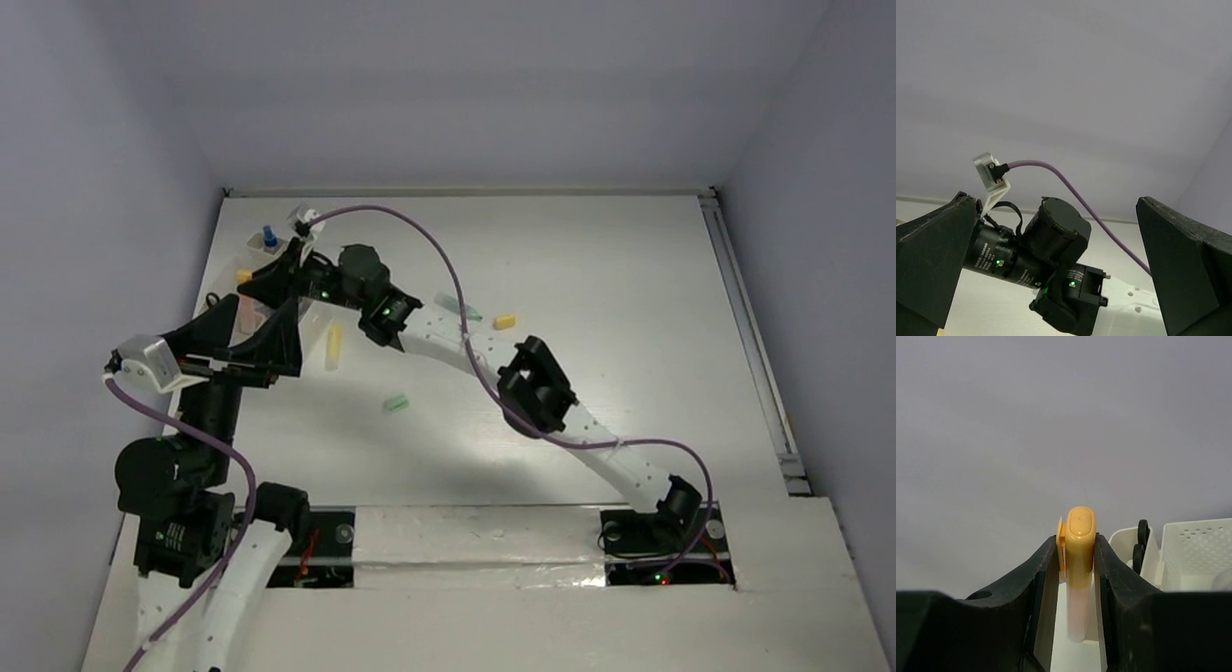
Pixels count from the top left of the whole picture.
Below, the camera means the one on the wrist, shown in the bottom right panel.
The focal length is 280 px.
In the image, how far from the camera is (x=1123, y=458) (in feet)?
1.145

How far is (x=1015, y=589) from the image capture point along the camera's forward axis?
0.262ft

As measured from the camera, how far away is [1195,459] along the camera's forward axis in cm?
34.9

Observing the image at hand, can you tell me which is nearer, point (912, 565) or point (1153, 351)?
point (1153, 351)

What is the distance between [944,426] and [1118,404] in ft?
0.664

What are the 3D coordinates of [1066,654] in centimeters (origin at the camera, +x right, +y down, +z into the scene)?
(0.3, 19.4, 35.4)

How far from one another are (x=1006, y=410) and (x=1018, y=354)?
0.196 ft

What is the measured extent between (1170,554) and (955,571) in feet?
1.110

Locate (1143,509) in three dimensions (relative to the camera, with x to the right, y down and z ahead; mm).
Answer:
(115, 8, 392)

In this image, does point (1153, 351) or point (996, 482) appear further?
point (996, 482)

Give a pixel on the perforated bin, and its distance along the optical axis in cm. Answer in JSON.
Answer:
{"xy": [1226, 543], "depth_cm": 29.3}

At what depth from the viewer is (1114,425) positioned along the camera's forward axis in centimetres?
32.6

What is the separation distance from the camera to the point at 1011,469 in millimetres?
358

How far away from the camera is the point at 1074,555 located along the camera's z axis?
131 mm

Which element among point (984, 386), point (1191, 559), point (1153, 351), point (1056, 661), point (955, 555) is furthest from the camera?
point (955, 555)

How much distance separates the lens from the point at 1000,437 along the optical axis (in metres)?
0.335

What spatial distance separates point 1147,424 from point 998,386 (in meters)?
0.174

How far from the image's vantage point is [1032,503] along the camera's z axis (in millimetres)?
387
